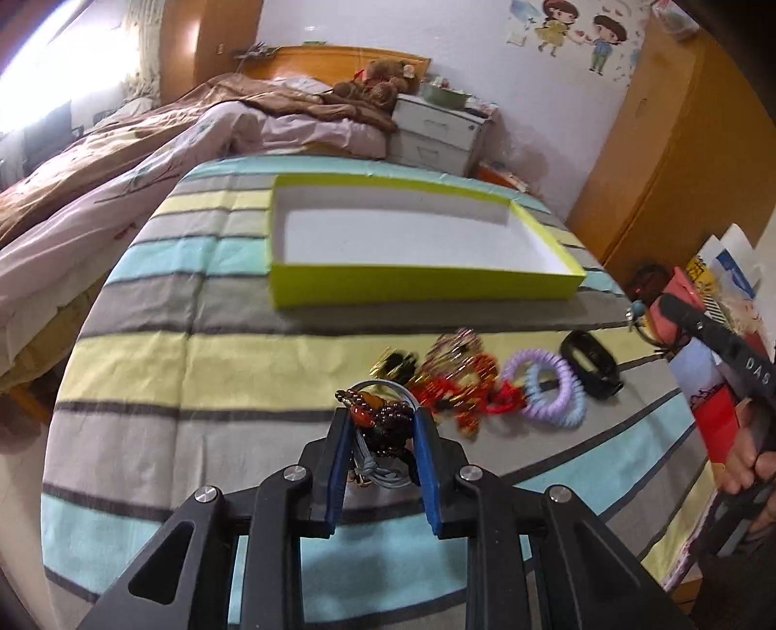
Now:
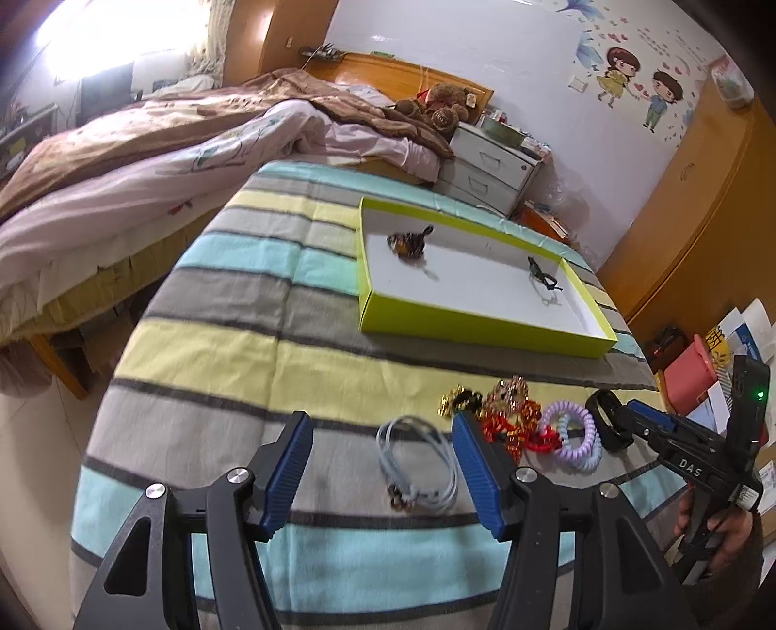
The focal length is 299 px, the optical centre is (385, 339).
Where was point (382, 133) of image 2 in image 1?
[320, 119]
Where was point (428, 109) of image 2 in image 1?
[366, 88]
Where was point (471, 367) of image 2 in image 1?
[408, 328]
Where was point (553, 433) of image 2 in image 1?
[513, 390]
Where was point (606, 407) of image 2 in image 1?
[584, 350]
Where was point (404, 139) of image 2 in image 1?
[344, 121]
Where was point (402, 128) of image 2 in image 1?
[341, 109]
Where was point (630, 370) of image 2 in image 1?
[608, 308]
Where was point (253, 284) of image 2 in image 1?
[166, 285]
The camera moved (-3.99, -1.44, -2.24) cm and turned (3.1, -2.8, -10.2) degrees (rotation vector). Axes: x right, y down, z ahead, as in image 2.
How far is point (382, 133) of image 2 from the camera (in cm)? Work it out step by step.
Same point in image 1: (320, 119)
Lens distortion: too large to triangulate
Depth ≈ 91.9 cm
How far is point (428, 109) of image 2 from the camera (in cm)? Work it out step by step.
Same point in image 1: (366, 88)
Lens distortion: too large to triangulate
Depth ≈ 112.8 cm
